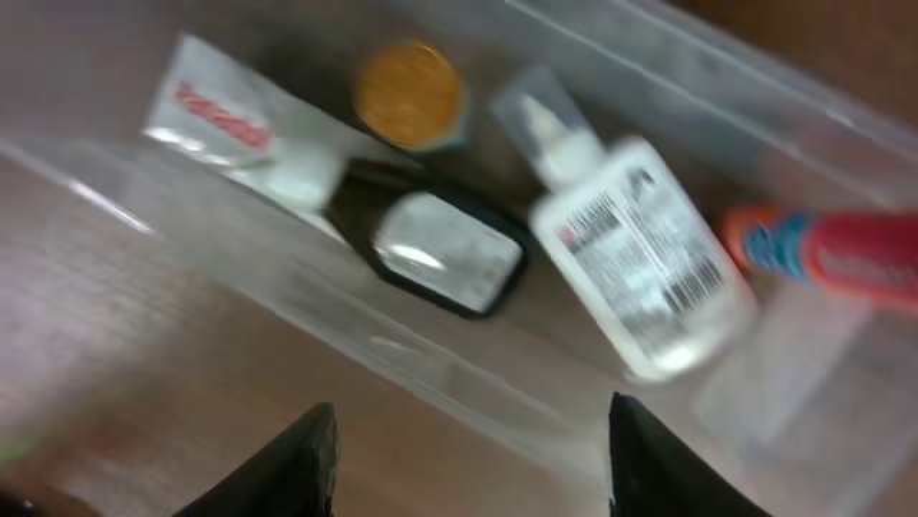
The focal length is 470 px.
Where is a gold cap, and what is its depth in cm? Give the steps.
Pixel: (412, 94)
Opposite edges: (380, 137), (451, 66)
Span in the image = √((451 - 380)² + (137 - 66)²) = 100 px
True span ≈ 3.9 cm
Depth = focal length × true span / span in the image = 470 × 3.9 / 100 = 18.3 cm
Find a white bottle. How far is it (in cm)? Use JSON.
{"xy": [647, 273], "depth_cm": 19.5}
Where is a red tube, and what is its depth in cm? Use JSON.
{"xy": [846, 252], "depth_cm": 13.0}
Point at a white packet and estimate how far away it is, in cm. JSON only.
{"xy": [230, 122], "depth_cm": 21.1}
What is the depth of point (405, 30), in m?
0.231
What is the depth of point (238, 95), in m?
0.210
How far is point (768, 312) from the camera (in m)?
0.219
